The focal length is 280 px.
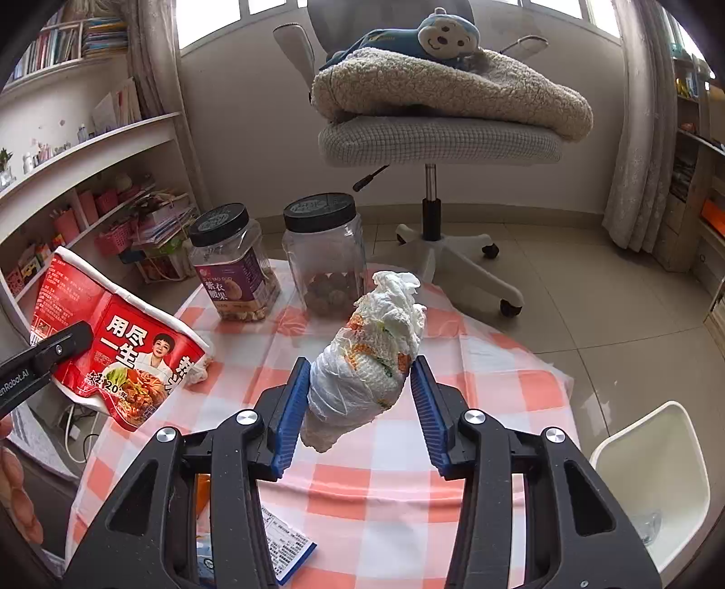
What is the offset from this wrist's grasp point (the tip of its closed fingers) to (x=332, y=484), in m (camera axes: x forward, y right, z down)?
(0.092, -0.030, 0.142)

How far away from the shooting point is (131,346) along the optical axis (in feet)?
0.45

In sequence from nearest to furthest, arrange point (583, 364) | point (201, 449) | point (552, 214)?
point (201, 449)
point (583, 364)
point (552, 214)

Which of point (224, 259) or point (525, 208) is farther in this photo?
point (525, 208)

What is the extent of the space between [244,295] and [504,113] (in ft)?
1.66

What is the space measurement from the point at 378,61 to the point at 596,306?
0.92 m

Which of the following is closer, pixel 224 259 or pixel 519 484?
pixel 519 484

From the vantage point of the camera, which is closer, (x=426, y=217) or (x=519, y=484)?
(x=519, y=484)

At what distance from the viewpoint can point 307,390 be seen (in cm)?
11.0

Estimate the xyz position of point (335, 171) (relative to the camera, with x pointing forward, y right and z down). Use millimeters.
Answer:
(1128, -119, -541)

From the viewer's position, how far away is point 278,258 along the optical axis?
1137 mm

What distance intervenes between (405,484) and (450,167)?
45.86 inches

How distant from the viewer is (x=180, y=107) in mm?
825

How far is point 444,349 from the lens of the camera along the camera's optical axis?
1.084ft

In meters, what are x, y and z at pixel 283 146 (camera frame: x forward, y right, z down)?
(1.055, -0.341, -0.653)

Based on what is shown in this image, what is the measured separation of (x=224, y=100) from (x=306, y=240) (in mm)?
1127

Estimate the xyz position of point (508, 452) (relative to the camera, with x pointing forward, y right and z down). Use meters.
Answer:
(0.057, 0.038, 0.041)

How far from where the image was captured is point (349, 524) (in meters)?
0.19

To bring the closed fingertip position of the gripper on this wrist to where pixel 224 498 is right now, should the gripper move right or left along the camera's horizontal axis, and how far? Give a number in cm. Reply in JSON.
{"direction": "left", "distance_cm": 3.1}

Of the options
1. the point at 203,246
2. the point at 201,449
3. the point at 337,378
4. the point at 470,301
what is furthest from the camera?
the point at 470,301

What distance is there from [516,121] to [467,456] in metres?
0.51

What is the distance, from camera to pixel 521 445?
66 mm

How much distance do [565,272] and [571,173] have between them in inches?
21.69

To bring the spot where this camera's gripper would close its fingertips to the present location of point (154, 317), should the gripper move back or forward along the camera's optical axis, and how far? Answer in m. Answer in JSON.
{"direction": "forward", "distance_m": 0.025}

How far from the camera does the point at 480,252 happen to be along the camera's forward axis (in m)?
0.96

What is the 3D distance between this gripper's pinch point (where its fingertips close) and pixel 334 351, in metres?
0.03

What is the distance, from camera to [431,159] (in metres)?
0.38
